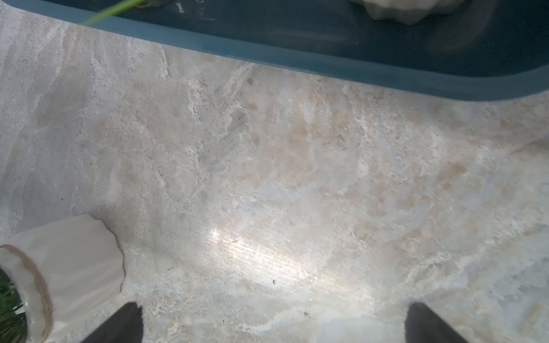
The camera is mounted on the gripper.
**Question:** How far off is the spot at (4, 52) from whoever took this picture?
**Answer:** approximately 28.2 cm

**Question:** I want to know how far the spot at (466, 326) is from the camera.
**Answer:** approximately 17.7 cm

**Question:** Which of the spot at (416, 107) and the spot at (440, 327) is the camera farther from?
**Answer:** the spot at (416, 107)

**Question:** What's the z-distance of the spot at (192, 328) from the camera?
**Answer:** approximately 26.1 cm

**Question:** camera to the spot at (502, 108) distance pls
**Answer:** approximately 15.0 cm

**Question:** I'd like the distance from the camera to the spot at (412, 102).
**Answer:** approximately 16.5 cm

**Question:** How far is it from the spot at (466, 326) over to the spot at (416, 107)?
**Answer:** approximately 13.5 cm

